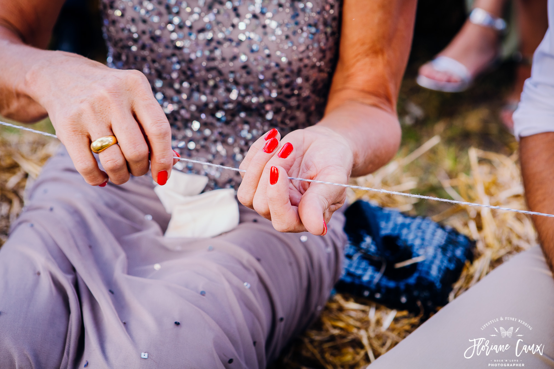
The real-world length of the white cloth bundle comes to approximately 10 cm.
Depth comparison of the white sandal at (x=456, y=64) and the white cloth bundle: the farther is the white sandal.
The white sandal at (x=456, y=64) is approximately 8 cm in width.
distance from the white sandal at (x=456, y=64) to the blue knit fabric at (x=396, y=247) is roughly 52 cm
